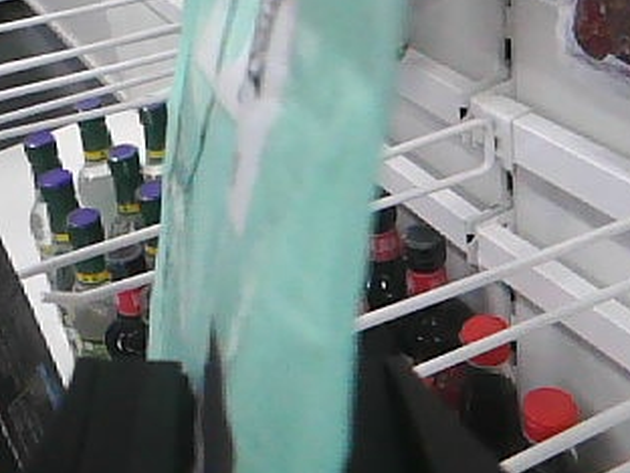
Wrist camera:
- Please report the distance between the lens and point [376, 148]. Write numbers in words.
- eight centimetres
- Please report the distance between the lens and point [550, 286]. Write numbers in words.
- sixty-two centimetres
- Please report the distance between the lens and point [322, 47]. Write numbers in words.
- eight centimetres
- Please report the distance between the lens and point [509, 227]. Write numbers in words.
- sixty-eight centimetres
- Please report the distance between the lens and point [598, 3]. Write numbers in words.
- thirty-nine centimetres
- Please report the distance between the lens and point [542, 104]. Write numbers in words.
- sixty centimetres
